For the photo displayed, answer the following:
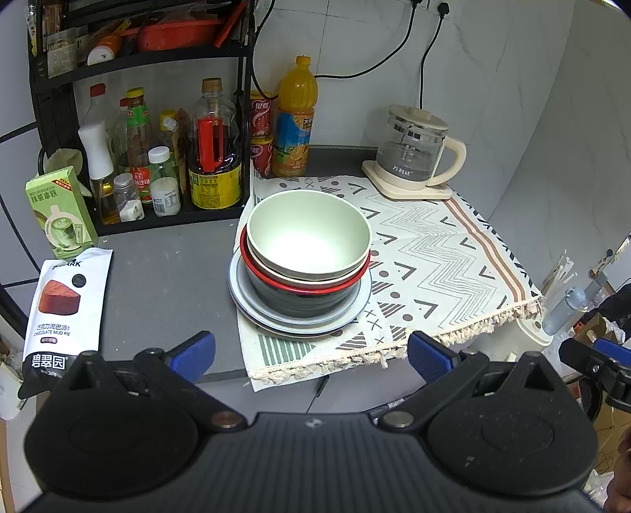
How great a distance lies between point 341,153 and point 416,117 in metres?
0.23

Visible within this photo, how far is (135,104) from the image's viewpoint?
380 mm

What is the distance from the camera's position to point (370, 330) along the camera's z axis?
0.41 m

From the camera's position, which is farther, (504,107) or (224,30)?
(504,107)

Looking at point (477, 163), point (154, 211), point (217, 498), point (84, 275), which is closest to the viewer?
point (217, 498)

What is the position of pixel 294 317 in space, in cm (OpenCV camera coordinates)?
(-2.3, 6.9, 36.8)

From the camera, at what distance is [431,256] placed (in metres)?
0.55

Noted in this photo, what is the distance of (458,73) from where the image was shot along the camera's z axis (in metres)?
0.63

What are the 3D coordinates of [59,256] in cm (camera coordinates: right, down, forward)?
(-47.2, -1.3, 39.8)

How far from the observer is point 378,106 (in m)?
0.67

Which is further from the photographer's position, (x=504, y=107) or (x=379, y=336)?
(x=504, y=107)

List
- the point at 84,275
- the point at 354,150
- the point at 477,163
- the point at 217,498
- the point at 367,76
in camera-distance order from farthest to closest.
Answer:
the point at 477,163 → the point at 354,150 → the point at 367,76 → the point at 84,275 → the point at 217,498

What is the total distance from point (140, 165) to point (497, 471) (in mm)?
586

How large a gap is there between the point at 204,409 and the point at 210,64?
0.63m

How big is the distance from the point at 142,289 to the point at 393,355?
40.4cm

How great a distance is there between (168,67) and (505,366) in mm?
666

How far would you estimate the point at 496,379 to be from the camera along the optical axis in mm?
79

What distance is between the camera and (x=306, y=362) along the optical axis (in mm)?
368

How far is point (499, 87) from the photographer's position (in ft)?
2.26

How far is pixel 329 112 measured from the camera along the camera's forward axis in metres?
0.66

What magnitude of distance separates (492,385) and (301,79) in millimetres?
596

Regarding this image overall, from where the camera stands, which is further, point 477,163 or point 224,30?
point 477,163

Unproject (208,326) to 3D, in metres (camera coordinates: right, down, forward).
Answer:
(-0.145, 0.088, 0.386)
